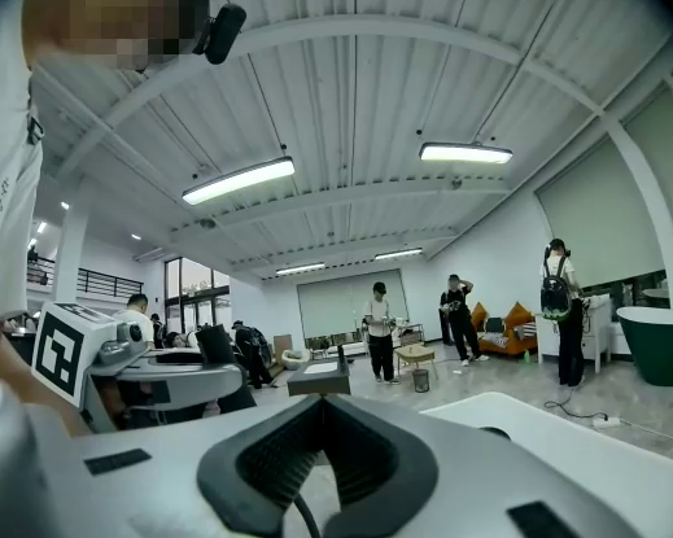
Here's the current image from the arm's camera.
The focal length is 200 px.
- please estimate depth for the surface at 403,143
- roughly 1.95 m
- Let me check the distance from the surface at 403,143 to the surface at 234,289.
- roughly 5.27 m
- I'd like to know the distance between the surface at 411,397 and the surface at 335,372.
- roughly 1.48 m
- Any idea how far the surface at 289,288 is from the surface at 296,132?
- roughly 4.08 m
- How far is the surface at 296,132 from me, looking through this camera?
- roughly 1.65 m
